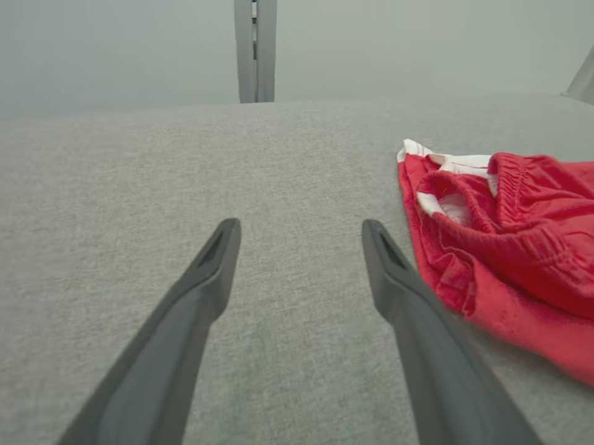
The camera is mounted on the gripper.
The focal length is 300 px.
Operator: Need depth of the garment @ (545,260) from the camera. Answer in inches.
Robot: 5.5 inches
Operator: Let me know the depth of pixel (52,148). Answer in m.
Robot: 0.241 meters
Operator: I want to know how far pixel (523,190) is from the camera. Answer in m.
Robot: 0.198 meters
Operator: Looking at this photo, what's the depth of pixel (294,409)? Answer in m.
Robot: 0.122 meters
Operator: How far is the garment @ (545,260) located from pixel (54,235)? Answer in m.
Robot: 0.259 meters
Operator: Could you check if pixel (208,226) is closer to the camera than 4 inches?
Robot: no
